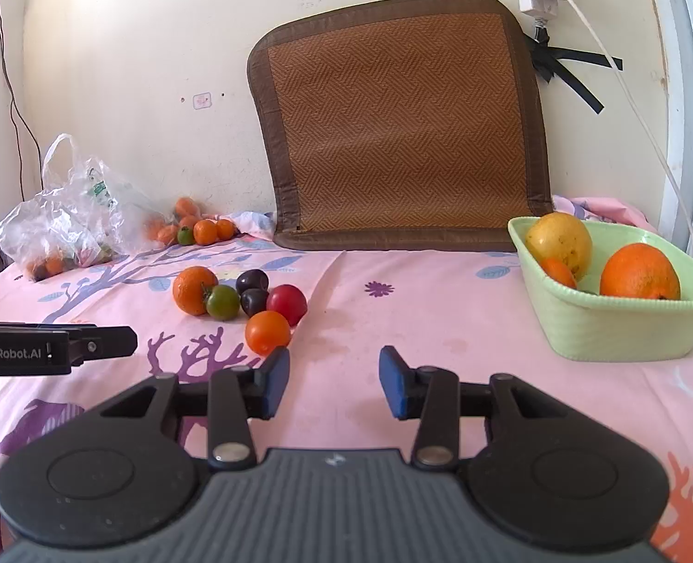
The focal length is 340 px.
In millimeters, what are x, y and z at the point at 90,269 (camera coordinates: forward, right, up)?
(400, -370, 15)

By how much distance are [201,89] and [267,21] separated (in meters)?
0.149

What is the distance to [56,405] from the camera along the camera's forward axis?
16.3cm

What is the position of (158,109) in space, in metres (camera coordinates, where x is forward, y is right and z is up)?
(0.470, -0.317, 0.293)

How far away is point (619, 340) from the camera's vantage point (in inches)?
6.24

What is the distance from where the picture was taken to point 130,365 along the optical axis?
210mm

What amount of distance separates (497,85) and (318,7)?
266mm

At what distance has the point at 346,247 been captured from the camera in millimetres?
411

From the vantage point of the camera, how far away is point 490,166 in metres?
0.407

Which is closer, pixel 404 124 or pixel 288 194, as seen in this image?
pixel 404 124

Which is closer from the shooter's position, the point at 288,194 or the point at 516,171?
the point at 516,171

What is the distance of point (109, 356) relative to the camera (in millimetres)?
159

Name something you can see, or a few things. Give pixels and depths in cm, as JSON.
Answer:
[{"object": "orange tomato", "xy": [268, 332], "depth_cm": 20.8}, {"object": "green basket", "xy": [618, 327], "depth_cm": 15.3}, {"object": "red tomato", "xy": [286, 303], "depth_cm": 23.9}]

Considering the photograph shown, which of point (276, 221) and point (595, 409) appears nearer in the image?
point (595, 409)

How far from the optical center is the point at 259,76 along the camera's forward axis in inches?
16.35

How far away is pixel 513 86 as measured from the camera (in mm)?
355

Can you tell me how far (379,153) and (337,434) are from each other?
368mm

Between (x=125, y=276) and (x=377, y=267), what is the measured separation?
30.3cm
